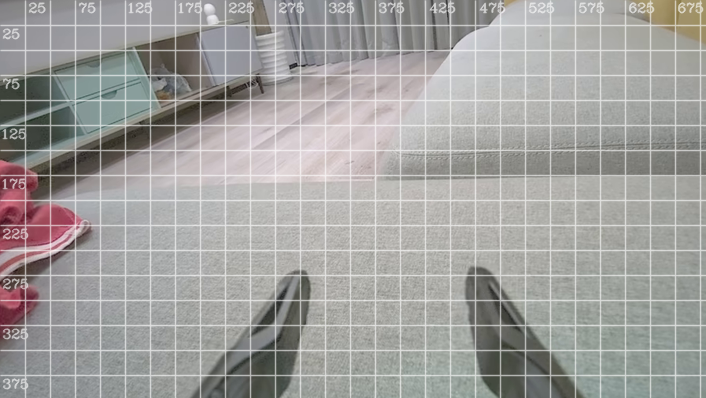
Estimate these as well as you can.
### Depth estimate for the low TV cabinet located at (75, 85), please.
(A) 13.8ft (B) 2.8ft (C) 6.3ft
C

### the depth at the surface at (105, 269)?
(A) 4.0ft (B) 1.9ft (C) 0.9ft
C

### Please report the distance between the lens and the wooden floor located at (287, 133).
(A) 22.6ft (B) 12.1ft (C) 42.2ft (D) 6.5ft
D

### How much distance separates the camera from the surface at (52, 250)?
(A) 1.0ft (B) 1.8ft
A

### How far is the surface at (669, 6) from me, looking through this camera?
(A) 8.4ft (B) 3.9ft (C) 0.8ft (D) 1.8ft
B

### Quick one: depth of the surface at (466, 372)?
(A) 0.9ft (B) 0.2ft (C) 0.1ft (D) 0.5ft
D

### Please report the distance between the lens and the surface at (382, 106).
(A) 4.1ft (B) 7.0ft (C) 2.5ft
B

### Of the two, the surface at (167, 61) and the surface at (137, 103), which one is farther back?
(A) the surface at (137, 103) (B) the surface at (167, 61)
B

